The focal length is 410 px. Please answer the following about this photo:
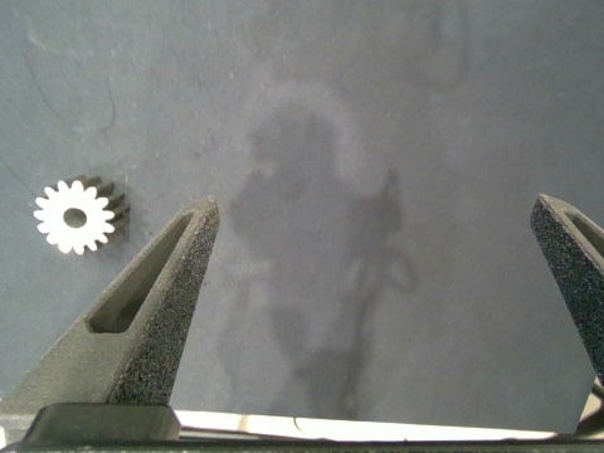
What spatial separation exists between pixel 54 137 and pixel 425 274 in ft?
0.99

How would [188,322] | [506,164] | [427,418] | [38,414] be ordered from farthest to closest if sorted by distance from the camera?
[427,418] → [506,164] → [188,322] → [38,414]

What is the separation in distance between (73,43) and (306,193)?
189 millimetres

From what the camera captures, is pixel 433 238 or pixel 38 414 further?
pixel 433 238

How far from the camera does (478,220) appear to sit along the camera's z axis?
331mm

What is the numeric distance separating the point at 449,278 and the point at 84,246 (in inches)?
11.17

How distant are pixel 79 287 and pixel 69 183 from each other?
0.293 feet

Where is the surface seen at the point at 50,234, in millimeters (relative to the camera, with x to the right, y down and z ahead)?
(-169, 6, 291)

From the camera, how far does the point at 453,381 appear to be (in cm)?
37.1

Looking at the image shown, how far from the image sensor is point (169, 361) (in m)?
0.09

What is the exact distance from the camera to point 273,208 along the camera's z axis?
323mm

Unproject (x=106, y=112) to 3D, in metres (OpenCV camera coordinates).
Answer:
(-0.138, -0.081, 0.302)

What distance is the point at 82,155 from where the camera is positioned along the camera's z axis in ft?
1.01

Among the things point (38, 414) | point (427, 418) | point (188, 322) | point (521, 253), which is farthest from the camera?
point (427, 418)

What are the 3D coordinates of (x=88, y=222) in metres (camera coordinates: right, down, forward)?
(-0.144, -0.003, 0.290)

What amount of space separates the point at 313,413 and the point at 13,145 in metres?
0.32

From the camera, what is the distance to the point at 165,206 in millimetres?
320

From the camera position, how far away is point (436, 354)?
0.36m

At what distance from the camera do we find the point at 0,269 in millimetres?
329

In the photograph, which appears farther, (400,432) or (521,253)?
(400,432)

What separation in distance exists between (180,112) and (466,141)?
0.715 feet

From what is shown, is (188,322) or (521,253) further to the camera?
(521,253)

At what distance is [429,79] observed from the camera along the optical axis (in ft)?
0.99
